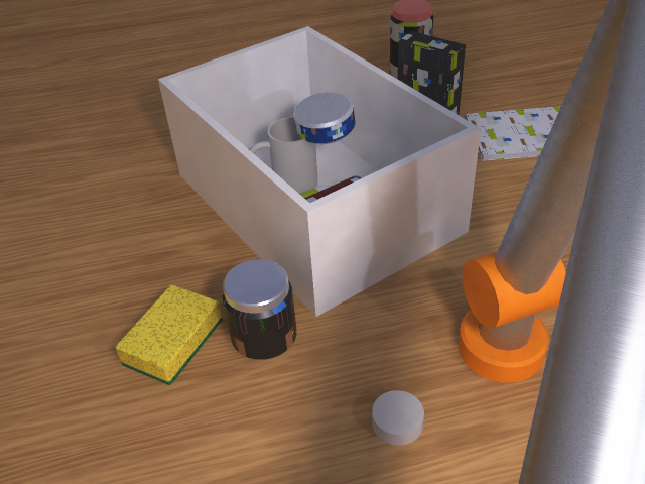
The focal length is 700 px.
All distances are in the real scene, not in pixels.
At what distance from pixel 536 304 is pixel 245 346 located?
32.8 cm

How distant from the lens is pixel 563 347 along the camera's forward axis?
0.313 meters

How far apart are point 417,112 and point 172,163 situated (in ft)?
1.387

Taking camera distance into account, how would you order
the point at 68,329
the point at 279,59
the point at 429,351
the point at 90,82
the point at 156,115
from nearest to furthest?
the point at 429,351 → the point at 68,329 → the point at 279,59 → the point at 156,115 → the point at 90,82

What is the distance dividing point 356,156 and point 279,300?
0.412 meters

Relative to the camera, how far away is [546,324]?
84.4cm

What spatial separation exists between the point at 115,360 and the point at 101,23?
981mm

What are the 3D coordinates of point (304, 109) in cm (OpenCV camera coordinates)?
(-2.5, -18.7, 98.0)

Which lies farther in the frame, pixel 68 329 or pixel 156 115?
pixel 156 115

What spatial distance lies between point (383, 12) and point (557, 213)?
1042 mm

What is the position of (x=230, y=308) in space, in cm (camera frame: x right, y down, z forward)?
(-10.3, 7.4, 78.1)

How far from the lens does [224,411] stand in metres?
0.773

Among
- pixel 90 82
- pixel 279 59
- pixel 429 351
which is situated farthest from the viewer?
pixel 90 82

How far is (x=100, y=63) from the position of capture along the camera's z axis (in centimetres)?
140.8

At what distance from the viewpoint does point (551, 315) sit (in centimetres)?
85.4

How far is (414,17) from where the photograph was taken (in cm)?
118.2

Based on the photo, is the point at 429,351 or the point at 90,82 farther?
the point at 90,82

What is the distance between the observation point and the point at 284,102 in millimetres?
1140

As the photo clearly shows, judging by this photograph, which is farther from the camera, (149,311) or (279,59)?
(279,59)

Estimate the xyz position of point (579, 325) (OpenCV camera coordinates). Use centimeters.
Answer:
(11.5, 3.7, 31.0)

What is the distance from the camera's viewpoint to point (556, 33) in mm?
1406

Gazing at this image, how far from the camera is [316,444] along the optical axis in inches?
29.02

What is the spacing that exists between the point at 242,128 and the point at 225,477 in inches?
23.06
